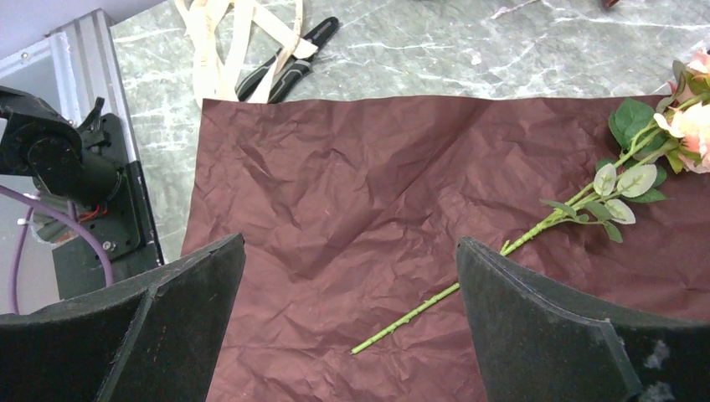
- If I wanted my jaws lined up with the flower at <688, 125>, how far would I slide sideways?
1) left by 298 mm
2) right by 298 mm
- 2
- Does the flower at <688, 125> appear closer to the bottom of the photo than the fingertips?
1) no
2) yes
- 1
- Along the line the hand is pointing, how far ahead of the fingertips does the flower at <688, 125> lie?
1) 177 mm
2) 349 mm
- 1
